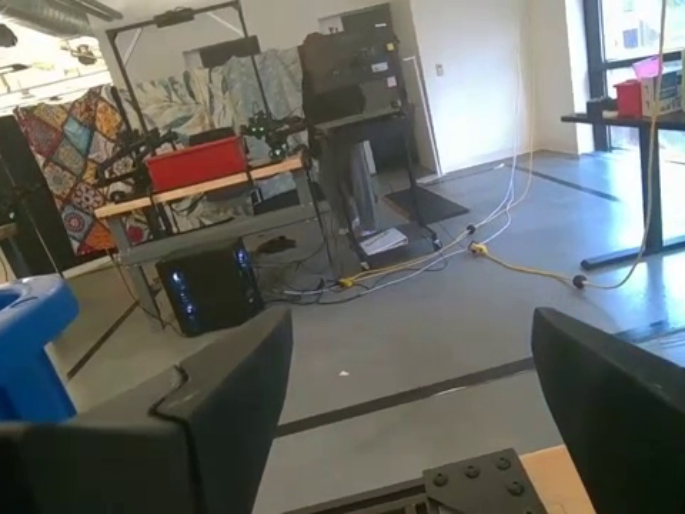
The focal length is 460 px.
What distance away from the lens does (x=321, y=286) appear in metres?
2.96

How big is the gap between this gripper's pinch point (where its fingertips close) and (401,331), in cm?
214.5

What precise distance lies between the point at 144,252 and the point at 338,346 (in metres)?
1.35

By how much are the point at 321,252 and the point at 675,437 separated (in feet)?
10.07

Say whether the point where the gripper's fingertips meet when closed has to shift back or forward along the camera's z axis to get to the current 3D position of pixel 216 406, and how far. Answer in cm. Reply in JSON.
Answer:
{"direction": "back", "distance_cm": 4.6}

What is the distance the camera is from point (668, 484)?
64mm

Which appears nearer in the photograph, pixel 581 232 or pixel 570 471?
pixel 570 471

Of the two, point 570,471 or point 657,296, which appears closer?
point 570,471

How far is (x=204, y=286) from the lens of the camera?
2.70 meters

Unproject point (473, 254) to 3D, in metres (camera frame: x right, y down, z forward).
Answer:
(0.831, -0.014, 2.877)

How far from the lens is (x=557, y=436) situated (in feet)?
4.51

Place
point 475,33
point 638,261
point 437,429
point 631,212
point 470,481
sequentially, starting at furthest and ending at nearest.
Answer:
point 475,33
point 631,212
point 638,261
point 437,429
point 470,481

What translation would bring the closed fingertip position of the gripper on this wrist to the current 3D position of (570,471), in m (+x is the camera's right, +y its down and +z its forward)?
(0.119, 0.111, 0.159)

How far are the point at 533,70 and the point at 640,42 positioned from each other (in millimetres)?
1130

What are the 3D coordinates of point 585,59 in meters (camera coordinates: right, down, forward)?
(2.350, -1.909, 4.258)

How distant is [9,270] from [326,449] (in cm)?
292.0

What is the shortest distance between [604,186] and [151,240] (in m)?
3.32

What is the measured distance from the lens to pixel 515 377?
1684 millimetres

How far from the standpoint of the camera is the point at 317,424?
172.9cm

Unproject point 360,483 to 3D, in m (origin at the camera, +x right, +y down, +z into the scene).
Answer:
(0.057, 0.695, 1.414)

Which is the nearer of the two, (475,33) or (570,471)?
(570,471)

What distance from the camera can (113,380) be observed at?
2.50m

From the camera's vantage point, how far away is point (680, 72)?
154.9 centimetres

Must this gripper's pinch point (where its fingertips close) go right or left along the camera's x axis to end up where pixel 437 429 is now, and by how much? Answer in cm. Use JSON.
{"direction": "right", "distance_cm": 30.6}

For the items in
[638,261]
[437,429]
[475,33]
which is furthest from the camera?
[475,33]

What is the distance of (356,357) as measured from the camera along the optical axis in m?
2.11

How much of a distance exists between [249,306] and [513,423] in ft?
5.55
